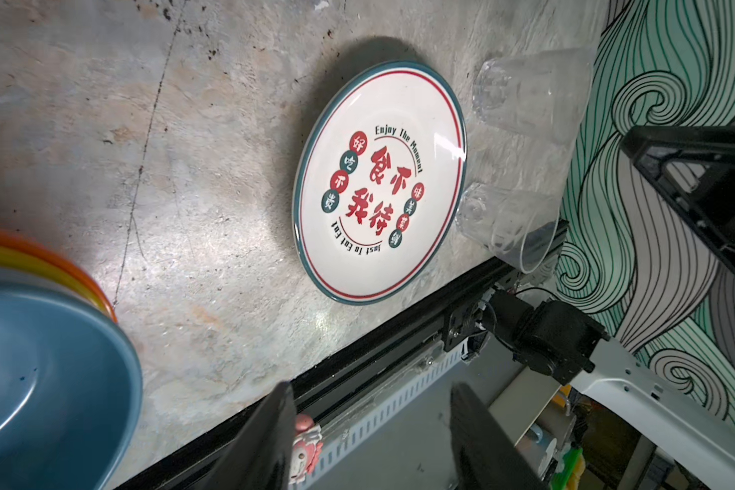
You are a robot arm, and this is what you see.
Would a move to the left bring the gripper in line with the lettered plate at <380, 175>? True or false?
false
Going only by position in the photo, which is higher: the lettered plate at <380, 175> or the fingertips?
The lettered plate at <380, 175>.
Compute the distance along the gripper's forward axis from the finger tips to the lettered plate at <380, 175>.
Roughly 214 mm.
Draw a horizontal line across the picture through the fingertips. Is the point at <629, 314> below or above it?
Above.
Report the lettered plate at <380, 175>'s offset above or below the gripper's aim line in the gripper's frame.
Down by 23 mm.
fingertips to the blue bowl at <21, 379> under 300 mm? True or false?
true
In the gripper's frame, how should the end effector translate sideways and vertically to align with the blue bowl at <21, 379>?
Left by 136 mm and down by 28 mm.
